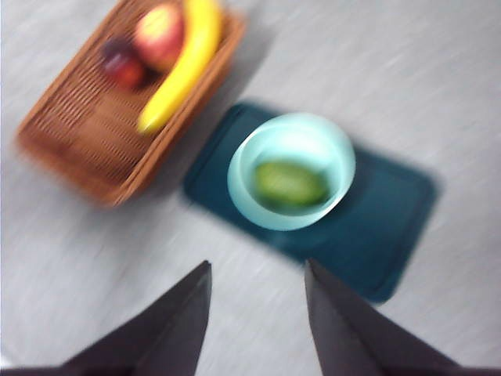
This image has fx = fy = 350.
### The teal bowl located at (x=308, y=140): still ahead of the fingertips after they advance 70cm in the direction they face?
nope

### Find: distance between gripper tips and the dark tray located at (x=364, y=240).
27.8cm

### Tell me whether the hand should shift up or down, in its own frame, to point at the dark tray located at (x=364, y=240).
down

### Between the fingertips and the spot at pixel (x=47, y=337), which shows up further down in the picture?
the spot at pixel (x=47, y=337)

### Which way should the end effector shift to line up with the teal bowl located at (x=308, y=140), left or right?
right

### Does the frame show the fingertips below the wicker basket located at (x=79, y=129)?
yep

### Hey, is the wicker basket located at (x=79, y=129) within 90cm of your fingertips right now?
yep

